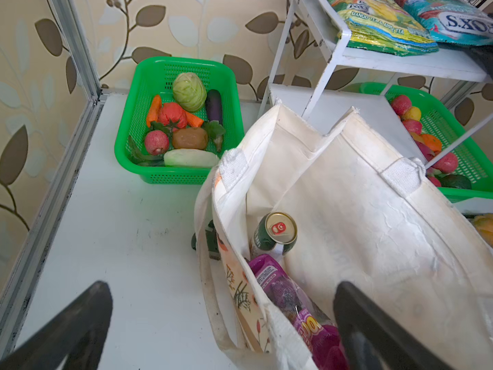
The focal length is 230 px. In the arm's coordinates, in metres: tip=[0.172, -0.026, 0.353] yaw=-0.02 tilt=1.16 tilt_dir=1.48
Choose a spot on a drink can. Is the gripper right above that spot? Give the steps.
Drink can: at (275, 233)
Going straight down, the gripper lands at: (188, 348)
Gap right in the image ≈ 0.124 m
Gap up in the image ≈ 0.132 m
Image right, in the arm's axes = (cos(yaw), sin(yaw)) = (cos(-0.02), sin(-0.02)) = (1.000, -0.020)
Image up, in the arm's axes = (-sin(yaw), cos(yaw)) = (0.020, 1.000)
Move = gap right × image right + gap up × image up = 0.124 × (1.000, -0.020) + 0.132 × (0.020, 1.000) = (0.127, 0.130) m
Target = tip + move = (0.172, -0.026) + (0.127, 0.130) = (0.299, 0.104) m
Length of the move = √(0.127² + 0.130²) = 0.182 m
Lined up (within 0.02 m)? 0.182 ≥ 0.02, so no
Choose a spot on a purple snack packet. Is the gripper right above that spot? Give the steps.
Purple snack packet: at (312, 323)
Going straight down, the gripper lands at: (188, 348)
Gap right in the image ≈ 0.133 m
Gap up in the image ≈ 0.013 m
Image right, in the arm's axes = (cos(yaw), sin(yaw)) = (cos(-0.02), sin(-0.02)) = (1.000, -0.020)
Image up, in the arm's axes = (-sin(yaw), cos(yaw)) = (0.020, 1.000)
Move = gap right × image right + gap up × image up = 0.133 × (1.000, -0.020) + 0.013 × (0.020, 1.000) = (0.133, 0.010) m
Target = tip + move = (0.172, -0.026) + (0.133, 0.010) = (0.305, -0.016) m
Length of the move = √(0.133² + 0.010²) = 0.133 m
Lined up (within 0.02 m)? 0.133 ≥ 0.02, so no
